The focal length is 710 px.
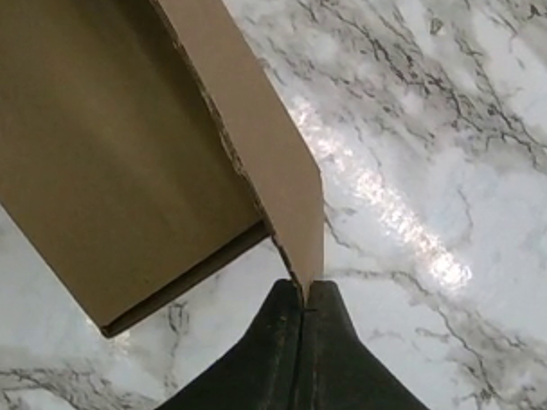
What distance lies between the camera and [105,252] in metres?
0.165

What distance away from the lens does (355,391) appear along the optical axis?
3.43 inches

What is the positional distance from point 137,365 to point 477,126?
0.541 ft

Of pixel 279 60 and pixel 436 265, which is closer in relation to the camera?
pixel 279 60

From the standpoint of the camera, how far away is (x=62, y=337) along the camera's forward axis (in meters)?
0.271

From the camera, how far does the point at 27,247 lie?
0.868 ft

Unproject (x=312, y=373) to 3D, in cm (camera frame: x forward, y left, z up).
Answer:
(9.5, -0.5, -2.3)

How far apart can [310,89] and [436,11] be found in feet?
0.194

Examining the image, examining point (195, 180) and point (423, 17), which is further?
point (423, 17)

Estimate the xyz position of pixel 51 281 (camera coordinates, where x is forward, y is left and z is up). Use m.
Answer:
(0.268, 0.081, -0.028)

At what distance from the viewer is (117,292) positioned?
0.167m

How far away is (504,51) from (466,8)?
2.4cm

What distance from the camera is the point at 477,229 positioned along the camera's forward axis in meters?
0.290

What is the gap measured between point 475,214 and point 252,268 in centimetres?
9.5

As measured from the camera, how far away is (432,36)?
275mm

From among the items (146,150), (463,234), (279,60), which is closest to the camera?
(146,150)

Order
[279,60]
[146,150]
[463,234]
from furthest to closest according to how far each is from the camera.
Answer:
1. [463,234]
2. [279,60]
3. [146,150]

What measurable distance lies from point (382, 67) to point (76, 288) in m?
0.157

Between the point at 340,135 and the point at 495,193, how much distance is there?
0.234 feet

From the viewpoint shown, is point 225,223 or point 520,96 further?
point 520,96

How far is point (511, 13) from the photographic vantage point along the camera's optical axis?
278mm

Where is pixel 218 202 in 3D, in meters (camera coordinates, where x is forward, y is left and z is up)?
(0.168, 0.013, 0.001)

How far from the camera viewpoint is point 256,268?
0.279 m
